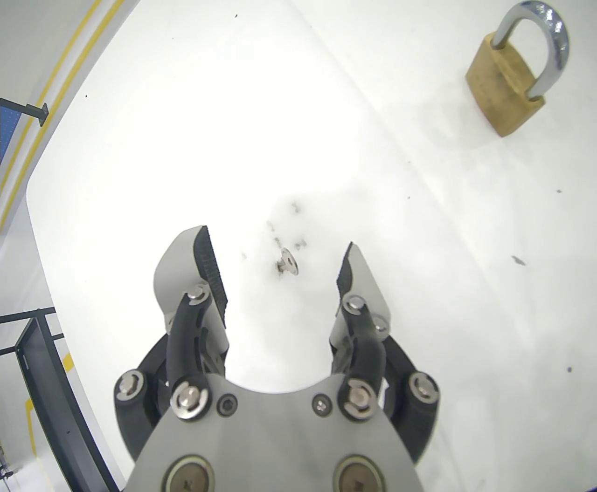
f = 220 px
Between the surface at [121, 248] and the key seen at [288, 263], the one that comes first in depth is the key seen at [288, 263].
